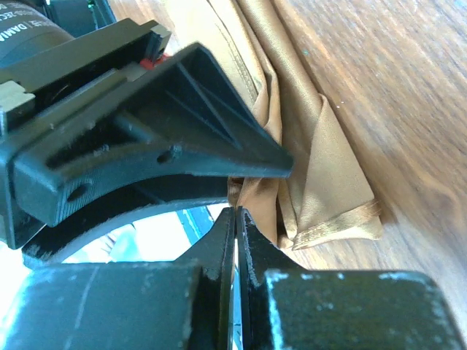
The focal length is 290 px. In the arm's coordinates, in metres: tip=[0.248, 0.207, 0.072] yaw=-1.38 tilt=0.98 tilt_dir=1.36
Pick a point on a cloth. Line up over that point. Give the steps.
Cloth: pixel (326, 200)
Spot straight below the gripper: (304, 183)
Gap right in the picture ≈ 0.020 m
Gap up in the picture ≈ 0.000 m
Picture right, in the arm's axes = (cos(yaw), sin(yaw)) = (cos(-1.38), sin(-1.38)) = (0.190, -0.982)
Picture up, in the arm's axes = (-sin(yaw), cos(yaw)) = (0.982, 0.190)
Move = gap right · picture right + gap up · picture up = 0.020 · (0.190, -0.982) + 0.000 · (0.982, 0.190) = (0.004, -0.020) m
New position = tip + move = (0.248, 0.207) + (0.004, -0.020) = (0.252, 0.187) m
Distance to move = √(0.004² + (-0.020)²) = 0.02040 m
Lined up already (within 0.02 m)? 0.02040 ≥ 0.02, so no
